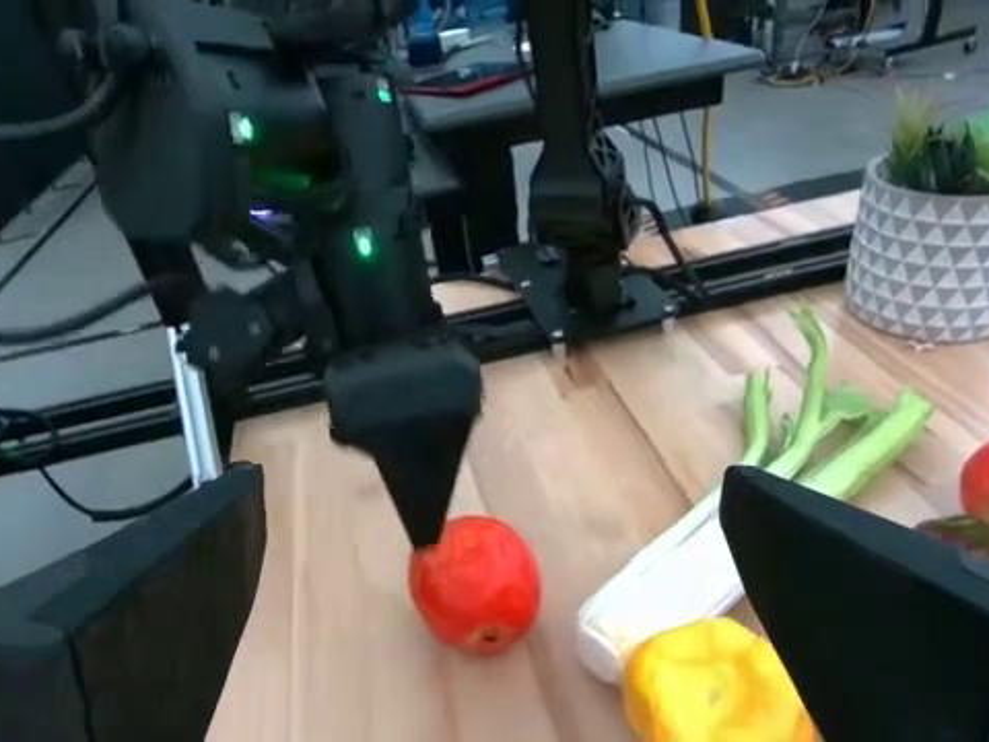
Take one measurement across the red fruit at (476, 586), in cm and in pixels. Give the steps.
Physical size ≈ 6.9 cm
Edge pixels: (430, 630), (523, 543)
Apparent size = √((523 - 430)² + (630 - 543)²) = 127 px
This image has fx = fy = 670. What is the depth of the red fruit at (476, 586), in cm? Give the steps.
Distance from the camera = focal length · physical size / apparent size = 670 · 6.9 / 127 = 36.4 cm
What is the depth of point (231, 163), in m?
0.214
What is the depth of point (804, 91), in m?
3.892
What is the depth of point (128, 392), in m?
0.652
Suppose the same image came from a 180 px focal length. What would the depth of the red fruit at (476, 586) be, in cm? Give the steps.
Distance from the camera = focal length · physical size / apparent size = 180 · 6.9 / 127 = 9.8 cm
